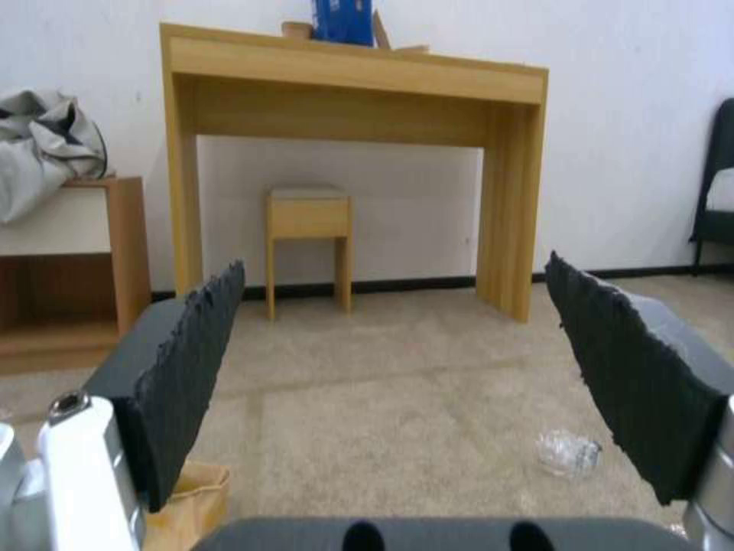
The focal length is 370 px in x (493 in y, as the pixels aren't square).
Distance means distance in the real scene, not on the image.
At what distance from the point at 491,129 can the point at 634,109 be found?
3.500 ft

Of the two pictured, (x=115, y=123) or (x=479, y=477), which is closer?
(x=479, y=477)

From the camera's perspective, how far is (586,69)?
2.045 metres

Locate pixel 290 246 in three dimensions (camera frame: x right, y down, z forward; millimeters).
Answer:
(-366, -100, 1744)

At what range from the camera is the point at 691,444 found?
0.237 feet

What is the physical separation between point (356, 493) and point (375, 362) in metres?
0.503

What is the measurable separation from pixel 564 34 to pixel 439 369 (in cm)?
164.5

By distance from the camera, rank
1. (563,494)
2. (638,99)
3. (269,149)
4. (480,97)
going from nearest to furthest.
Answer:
(563,494) < (480,97) < (269,149) < (638,99)

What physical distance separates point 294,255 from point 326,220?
0.302m

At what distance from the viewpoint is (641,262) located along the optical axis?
2.315 metres

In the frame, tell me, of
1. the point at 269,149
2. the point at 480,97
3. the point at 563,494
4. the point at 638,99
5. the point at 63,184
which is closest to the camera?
the point at 563,494

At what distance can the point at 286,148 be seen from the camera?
1.706m

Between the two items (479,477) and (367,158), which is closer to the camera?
(479,477)

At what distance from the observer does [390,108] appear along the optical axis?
1.677 meters

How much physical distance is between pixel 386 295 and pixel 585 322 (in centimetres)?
172.8

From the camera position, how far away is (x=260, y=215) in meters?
1.714

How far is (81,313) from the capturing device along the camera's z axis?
1346 mm

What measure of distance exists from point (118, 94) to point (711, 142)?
3.280 m

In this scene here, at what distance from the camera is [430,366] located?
1.232 metres

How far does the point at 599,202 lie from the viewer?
2.173 meters

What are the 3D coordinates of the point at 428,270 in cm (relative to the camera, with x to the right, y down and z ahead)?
(31.7, -1.5, 196.2)

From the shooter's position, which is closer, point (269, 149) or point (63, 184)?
point (63, 184)

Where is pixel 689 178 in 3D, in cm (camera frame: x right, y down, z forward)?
(201.4, -44.9, 232.4)
